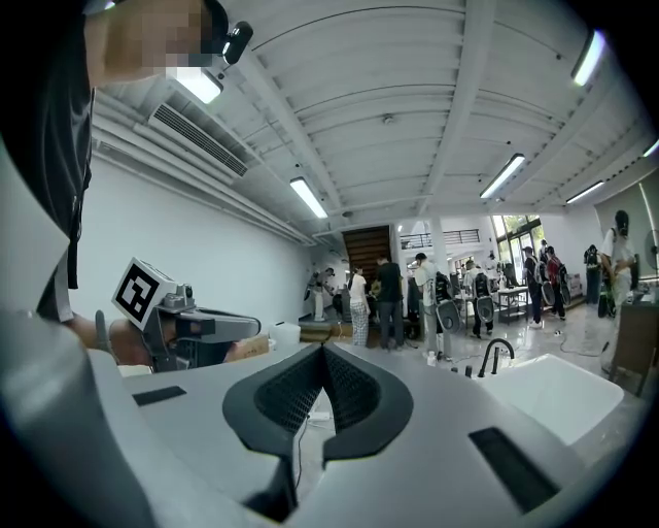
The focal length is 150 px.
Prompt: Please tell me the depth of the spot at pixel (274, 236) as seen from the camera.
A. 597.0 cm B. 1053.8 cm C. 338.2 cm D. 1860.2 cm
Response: C.

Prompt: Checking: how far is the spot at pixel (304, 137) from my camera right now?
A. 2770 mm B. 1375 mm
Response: B.

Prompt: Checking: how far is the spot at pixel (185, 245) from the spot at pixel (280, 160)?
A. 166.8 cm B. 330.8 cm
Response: A.

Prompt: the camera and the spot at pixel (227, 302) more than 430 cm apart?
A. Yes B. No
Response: B.

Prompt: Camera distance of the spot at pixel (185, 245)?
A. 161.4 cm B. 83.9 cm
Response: A.

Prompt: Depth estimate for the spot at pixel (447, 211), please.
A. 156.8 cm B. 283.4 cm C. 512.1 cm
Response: B.

